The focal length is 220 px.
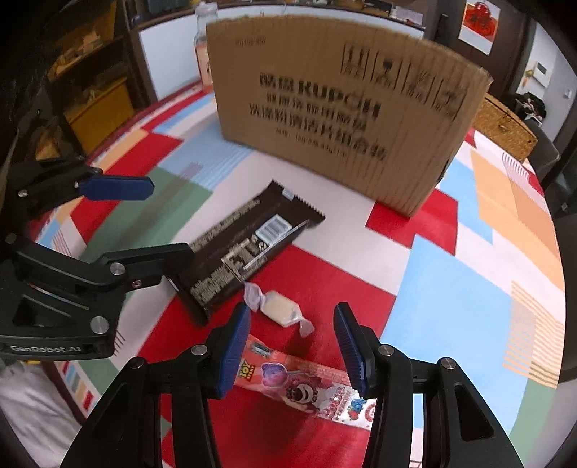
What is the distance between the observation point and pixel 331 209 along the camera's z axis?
0.194 m

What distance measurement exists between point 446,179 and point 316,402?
282mm

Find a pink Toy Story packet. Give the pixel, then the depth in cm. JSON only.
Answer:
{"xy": [309, 390], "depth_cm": 11.6}

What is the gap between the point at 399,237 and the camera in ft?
0.596

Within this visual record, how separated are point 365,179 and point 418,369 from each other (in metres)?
0.159

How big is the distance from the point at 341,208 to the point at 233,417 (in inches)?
7.49

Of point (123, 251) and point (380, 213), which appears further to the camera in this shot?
point (380, 213)

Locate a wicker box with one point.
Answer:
[505, 122]

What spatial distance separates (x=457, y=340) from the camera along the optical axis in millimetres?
137

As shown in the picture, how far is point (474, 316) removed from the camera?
0.145 meters

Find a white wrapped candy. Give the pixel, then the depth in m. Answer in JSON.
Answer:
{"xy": [277, 309], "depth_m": 0.143}

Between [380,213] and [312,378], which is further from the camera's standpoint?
[380,213]

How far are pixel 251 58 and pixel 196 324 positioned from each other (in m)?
0.215

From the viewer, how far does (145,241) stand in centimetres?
17.8

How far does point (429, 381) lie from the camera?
0.058 m

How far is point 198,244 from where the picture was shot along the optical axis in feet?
0.523

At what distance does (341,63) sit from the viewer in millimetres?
106

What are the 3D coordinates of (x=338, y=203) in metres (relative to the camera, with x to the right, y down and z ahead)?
(0.042, -0.040, 0.198)

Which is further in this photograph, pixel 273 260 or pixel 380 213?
pixel 380 213

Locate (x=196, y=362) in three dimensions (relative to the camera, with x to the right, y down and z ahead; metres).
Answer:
(-0.034, 0.041, 0.068)
